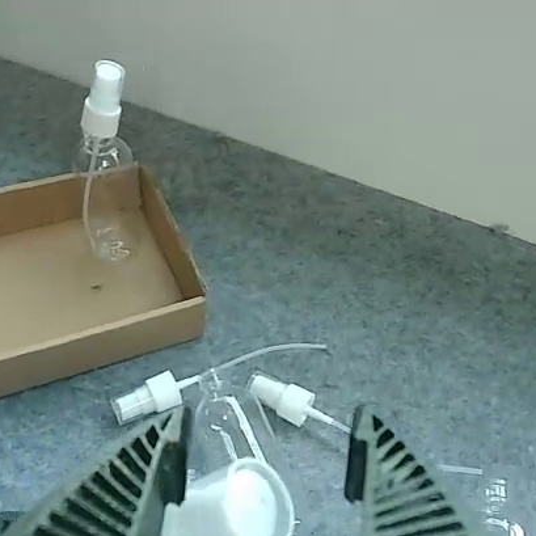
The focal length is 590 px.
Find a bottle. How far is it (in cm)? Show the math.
Position in the image: (102, 151)
Edge pixels: (73, 161), (132, 159)
Span in pixels = sqrt((132 - 73)**2 + (161 - 159)**2) = 59 px
True span ~ 3.9 cm
Distance = focal length * true span / span in pixels = 590 * 3.9 / 59 = 39.0 cm
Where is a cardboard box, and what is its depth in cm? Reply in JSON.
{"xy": [41, 312], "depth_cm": 41.8}
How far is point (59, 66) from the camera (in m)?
0.602
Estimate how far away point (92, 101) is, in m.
0.360
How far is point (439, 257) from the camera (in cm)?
47.5
